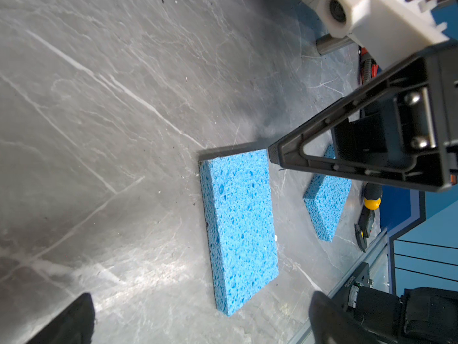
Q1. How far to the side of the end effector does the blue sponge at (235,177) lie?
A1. 1.1 in to the right

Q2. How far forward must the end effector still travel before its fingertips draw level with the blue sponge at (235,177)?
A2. 4.1 in

